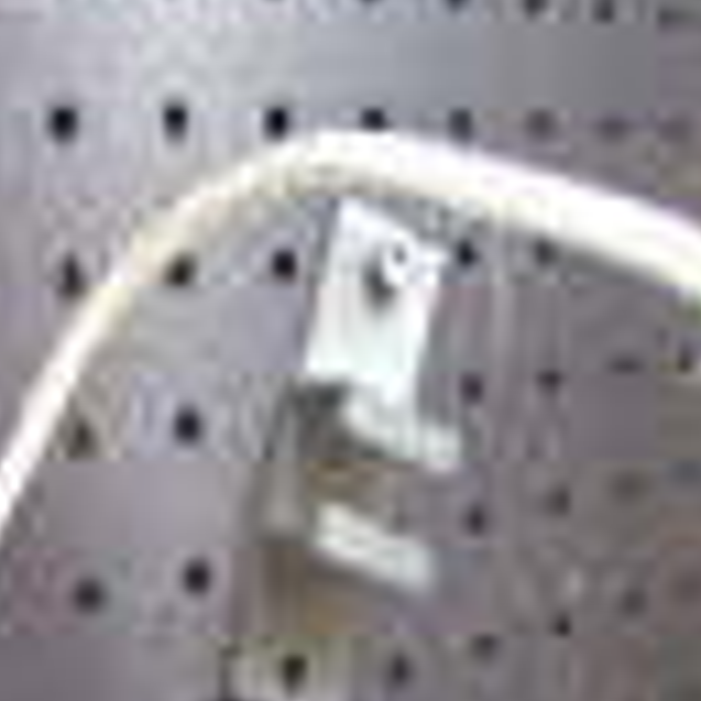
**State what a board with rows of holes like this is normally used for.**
Mounting or hanging things

**Report the depth value at the spot at (662,695).**
12.3 in

**i need the depth for the spot at (542,465)**
11.5 in

**Range to the point at (366,498)?**
10.1 in

**how far away is the spot at (575,115) from the camera in this shot**
11.7 in

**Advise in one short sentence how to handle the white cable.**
Grip it gently and avoid bending it sharply or yanking it.

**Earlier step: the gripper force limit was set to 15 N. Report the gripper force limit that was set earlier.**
15 N

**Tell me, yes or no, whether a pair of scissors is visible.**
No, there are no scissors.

